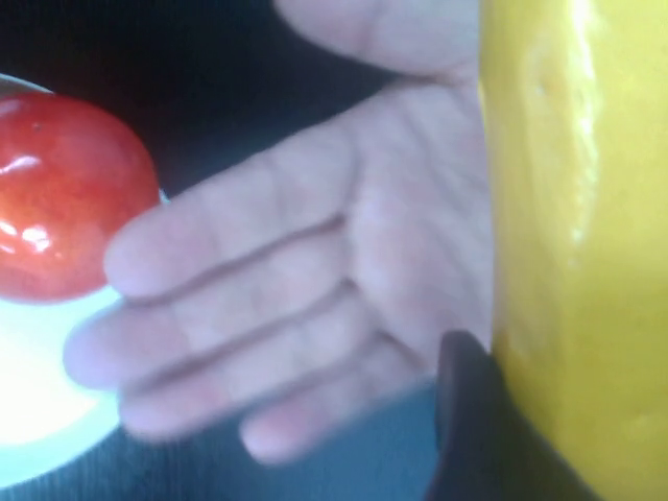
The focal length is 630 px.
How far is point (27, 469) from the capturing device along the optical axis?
11.63 inches

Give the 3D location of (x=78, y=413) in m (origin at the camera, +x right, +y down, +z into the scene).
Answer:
(-0.121, 0.071, 0.305)

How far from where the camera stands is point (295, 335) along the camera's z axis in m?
0.165

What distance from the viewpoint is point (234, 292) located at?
0.513 ft

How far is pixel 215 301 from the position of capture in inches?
6.13

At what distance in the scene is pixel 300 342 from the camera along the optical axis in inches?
6.50

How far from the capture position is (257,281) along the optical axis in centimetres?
15.7

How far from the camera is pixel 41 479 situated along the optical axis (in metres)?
0.298

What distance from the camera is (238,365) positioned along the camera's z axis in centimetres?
16.4

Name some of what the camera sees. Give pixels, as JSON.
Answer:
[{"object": "open palm", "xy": [313, 302]}, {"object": "apple", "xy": [64, 209]}, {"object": "banana", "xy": [573, 209]}]

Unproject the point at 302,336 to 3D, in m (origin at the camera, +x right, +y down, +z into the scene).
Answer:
(-0.008, 0.019, 0.165)
